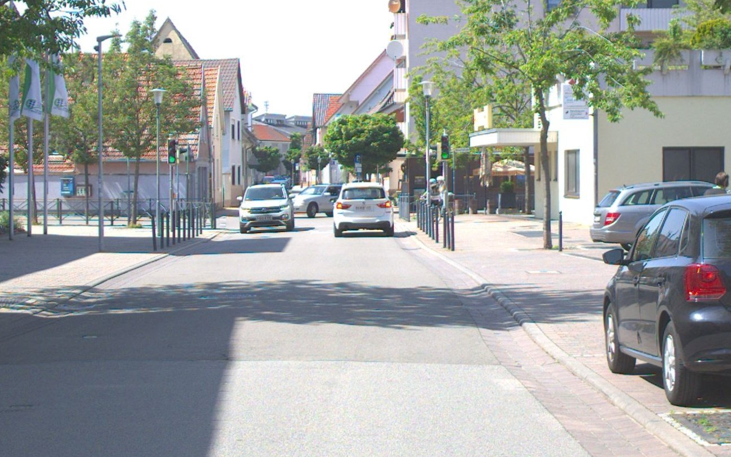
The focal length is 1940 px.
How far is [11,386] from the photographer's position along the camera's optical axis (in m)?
16.1

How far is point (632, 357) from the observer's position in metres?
15.9

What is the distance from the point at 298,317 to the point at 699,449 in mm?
11097

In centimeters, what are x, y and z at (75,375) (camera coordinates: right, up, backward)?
(-249, -126, -1665)

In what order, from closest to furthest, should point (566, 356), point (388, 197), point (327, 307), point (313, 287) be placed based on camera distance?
point (566, 356) < point (327, 307) < point (313, 287) < point (388, 197)

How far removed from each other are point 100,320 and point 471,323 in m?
4.60

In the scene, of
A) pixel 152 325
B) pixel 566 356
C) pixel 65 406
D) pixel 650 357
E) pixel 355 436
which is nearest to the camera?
pixel 355 436

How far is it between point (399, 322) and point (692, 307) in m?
8.56

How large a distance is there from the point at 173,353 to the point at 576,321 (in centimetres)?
492

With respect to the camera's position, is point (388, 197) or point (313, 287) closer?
point (313, 287)

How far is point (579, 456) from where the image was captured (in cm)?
1149

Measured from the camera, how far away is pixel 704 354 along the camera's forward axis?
12.9 m

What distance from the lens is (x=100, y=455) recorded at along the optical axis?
11.8m

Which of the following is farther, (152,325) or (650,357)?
(152,325)

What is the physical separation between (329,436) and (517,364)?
5.06 m

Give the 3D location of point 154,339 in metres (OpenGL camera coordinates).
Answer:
(-2.15, -1.13, -19.75)

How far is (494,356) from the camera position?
17.9m

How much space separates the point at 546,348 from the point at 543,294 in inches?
256

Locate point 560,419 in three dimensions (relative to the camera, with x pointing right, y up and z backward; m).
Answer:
(1.34, -1.31, -13.27)

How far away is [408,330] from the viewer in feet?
66.6

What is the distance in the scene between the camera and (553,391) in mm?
15025

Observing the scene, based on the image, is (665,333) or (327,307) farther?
(327,307)

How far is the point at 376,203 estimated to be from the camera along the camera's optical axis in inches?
2239
